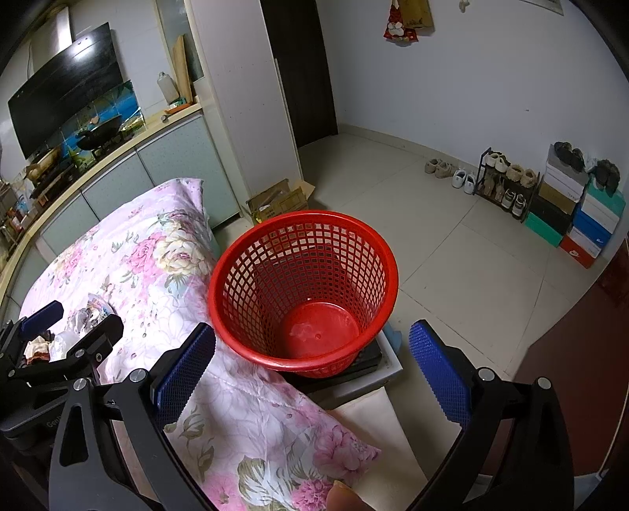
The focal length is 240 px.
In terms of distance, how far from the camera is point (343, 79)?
5.813 ft

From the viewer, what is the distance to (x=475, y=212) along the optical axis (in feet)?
3.885

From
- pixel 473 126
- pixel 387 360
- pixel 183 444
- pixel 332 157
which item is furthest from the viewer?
pixel 332 157

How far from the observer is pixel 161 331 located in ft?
0.664

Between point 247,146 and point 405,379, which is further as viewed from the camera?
point 247,146

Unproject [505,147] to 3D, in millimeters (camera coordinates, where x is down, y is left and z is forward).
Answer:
(-726, -1265, 1079)

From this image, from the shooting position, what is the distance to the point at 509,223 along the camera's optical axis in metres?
1.075

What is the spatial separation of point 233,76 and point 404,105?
1.397 m

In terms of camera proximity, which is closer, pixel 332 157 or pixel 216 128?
pixel 216 128

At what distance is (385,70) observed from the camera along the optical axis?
1.417 meters

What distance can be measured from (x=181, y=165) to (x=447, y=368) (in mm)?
1326

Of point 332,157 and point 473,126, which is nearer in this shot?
point 473,126

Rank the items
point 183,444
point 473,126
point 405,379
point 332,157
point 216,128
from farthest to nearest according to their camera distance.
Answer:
point 332,157
point 473,126
point 216,128
point 405,379
point 183,444

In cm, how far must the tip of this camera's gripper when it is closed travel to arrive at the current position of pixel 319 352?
25.7

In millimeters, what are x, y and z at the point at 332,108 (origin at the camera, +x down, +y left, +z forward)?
(-1480, -198, 2056)

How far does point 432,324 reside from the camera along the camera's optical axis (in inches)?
32.67

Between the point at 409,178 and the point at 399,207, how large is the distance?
1.178 feet

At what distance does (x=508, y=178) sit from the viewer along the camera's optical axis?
3.303 feet

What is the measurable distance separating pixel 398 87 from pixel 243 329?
198.2 cm

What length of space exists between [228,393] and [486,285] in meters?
1.106

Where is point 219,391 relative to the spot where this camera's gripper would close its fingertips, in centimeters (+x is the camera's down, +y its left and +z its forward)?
(7.1, 7.6, 3.5)

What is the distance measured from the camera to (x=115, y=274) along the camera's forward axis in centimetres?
28.4

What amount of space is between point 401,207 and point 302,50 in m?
1.630

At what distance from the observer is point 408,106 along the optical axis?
1513 mm

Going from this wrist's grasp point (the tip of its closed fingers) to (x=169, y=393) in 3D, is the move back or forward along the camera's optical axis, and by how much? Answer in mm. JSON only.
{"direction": "back", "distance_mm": 67}

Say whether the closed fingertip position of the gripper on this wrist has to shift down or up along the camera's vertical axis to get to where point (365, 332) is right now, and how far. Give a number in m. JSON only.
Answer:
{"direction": "down", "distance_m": 0.027}

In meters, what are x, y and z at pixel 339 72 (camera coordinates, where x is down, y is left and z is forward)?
(-1.707, -0.246, 1.728)
